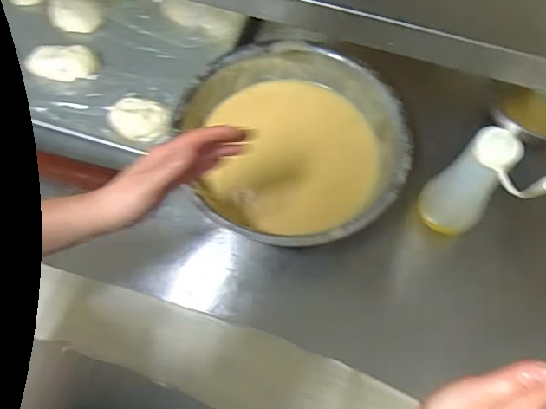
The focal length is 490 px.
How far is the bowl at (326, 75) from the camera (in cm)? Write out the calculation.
Opposite edges: (173, 131), (409, 131)
Physical span ≈ 34.2 cm
Apparent span = 409 - 173 = 236 px
Distance from the camera = focal length × physical span / apparent span = 490 × 34.2 / 236 = 71.0 cm
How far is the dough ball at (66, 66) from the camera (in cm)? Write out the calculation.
Opposite edges: (24, 64), (99, 63)
Physical span ≈ 12.7 cm
Apparent span = √((99 - 24)² + (64 - 63)²) = 75 px
Distance from the camera = focal length × physical span / apparent span = 490 × 12.7 / 75 = 83.0 cm
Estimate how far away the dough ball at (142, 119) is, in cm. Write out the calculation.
Opposite edges: (107, 117), (170, 117)
Physical span ≈ 9.9 cm
Apparent span = 170 - 107 = 63 px
Distance from the camera = focal length × physical span / apparent span = 490 × 9.9 / 63 = 77.0 cm
